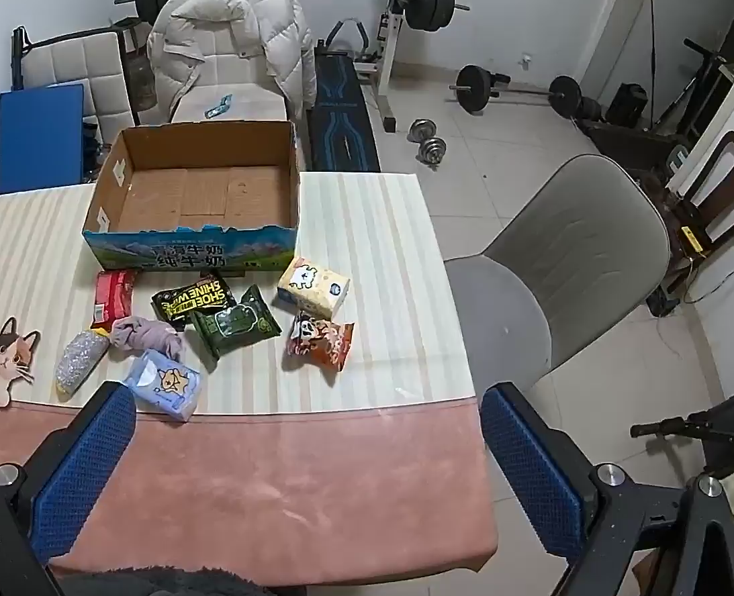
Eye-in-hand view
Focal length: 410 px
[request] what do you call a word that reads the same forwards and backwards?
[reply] a palindrome
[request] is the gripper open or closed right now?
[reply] it's open
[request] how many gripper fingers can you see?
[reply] two
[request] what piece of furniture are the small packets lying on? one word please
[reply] table
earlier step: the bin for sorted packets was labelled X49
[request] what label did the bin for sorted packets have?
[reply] X49
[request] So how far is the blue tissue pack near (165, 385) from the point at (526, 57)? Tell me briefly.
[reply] Best guess: 286 cm.
